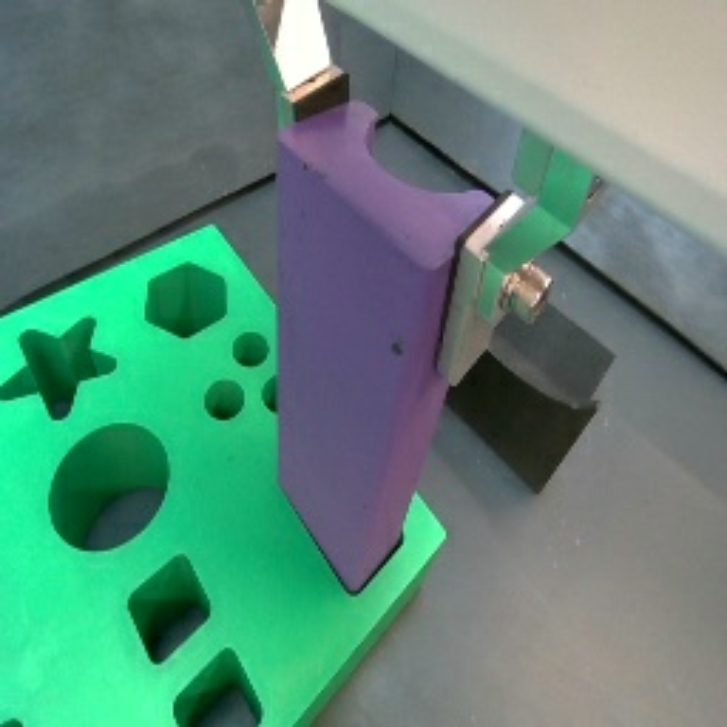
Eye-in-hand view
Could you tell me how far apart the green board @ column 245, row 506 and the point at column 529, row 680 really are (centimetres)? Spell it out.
seventeen centimetres
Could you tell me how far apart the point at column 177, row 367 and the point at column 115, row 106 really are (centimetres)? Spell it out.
twenty-one centimetres
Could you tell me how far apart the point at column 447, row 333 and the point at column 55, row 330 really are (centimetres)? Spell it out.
twenty-four centimetres
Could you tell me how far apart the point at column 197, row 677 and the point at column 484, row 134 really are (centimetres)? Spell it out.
forty-eight centimetres
